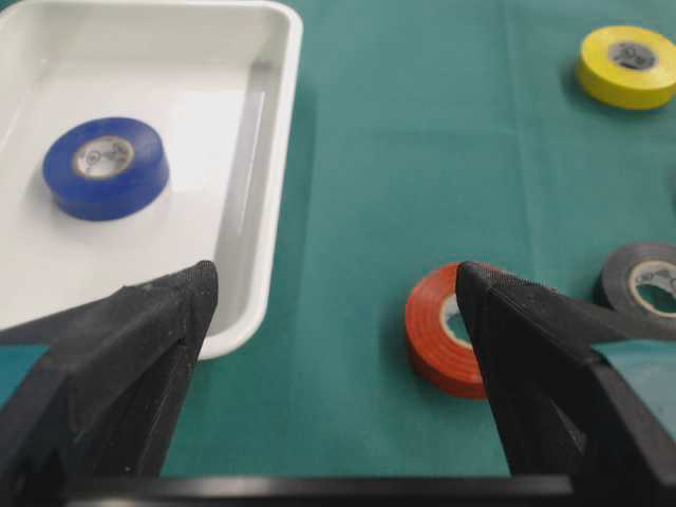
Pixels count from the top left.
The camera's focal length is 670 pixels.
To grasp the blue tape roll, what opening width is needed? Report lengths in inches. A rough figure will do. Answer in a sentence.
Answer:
The span of the blue tape roll from edge to edge is 3 in.
